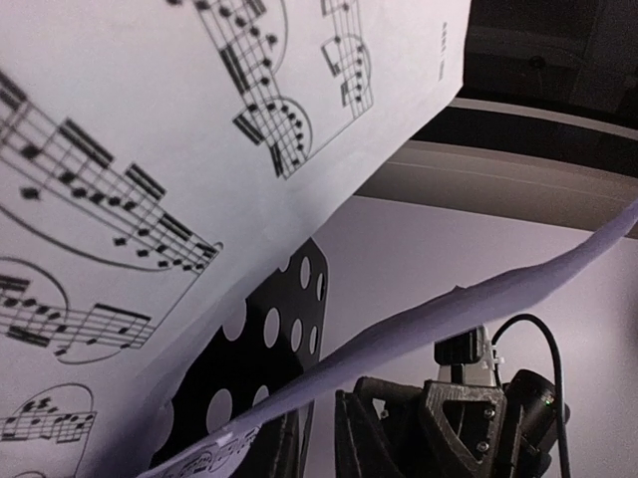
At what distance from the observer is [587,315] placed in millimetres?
462

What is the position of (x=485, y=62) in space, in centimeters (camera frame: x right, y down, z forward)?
(105.2, -106.7, 174.2)

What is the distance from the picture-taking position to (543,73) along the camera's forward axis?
5.132ft

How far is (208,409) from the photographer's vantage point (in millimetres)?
108

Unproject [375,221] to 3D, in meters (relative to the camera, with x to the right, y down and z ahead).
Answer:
(0.116, -0.025, 0.659)

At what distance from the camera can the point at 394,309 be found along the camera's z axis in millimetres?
580

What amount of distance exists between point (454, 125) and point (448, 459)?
2.294 meters

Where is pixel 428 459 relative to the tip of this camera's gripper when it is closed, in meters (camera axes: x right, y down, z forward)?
(0.068, 0.086, 0.075)

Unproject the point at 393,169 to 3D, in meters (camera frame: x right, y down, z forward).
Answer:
(0.607, -0.509, 2.599)

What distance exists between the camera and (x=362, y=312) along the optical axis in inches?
23.39

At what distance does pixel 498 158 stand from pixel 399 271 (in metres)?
1.896

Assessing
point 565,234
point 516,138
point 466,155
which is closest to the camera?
point 565,234

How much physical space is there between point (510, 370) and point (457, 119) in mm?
1949

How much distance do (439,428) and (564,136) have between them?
2341mm

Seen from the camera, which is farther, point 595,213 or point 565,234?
point 595,213

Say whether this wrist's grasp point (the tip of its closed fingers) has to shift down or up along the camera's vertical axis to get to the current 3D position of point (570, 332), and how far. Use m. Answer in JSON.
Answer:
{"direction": "down", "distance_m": 0.119}

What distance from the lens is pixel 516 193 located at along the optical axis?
2218 millimetres

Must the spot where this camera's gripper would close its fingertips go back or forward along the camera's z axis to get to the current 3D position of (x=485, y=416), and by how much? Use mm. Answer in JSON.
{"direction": "forward", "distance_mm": 70}

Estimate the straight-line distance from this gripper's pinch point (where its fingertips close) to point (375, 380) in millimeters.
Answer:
93

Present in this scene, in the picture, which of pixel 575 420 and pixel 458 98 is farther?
pixel 458 98

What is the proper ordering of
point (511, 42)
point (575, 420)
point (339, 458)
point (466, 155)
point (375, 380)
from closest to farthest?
point (339, 458) < point (375, 380) < point (575, 420) < point (511, 42) < point (466, 155)

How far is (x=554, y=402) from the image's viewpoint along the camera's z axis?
0.210m

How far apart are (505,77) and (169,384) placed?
2.202 metres

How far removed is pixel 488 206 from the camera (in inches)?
97.34

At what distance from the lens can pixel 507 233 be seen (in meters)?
0.569

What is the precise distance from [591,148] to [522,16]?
3.240ft

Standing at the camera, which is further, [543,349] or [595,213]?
[595,213]
